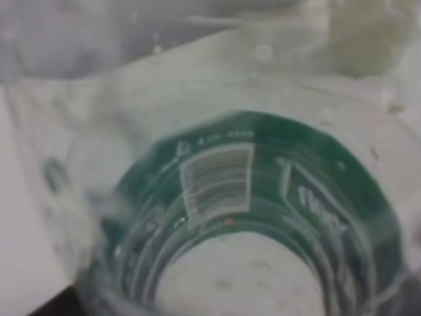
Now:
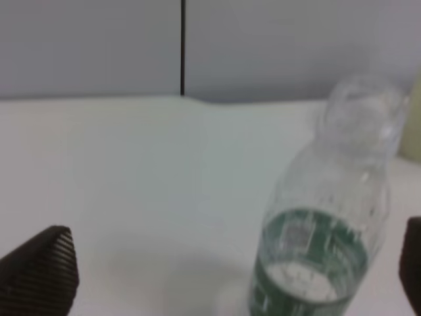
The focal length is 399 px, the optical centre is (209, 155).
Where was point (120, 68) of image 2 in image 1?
out of view
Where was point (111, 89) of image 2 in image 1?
out of view
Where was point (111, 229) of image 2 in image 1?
out of view
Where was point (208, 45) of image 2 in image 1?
out of view
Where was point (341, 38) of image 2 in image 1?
out of view
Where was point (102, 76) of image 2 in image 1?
out of view
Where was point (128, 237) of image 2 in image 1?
out of view
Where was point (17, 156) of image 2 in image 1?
out of view
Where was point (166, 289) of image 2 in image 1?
out of view
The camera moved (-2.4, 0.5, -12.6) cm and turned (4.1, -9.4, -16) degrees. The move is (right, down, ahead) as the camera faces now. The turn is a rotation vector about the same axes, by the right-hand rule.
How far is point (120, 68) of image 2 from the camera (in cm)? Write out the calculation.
Match in image 1: out of view, so can't triangulate
Depth ≈ 42.7 cm
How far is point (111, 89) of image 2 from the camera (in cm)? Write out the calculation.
Match in image 1: out of view, so can't triangulate
Depth ≈ 43.6 cm
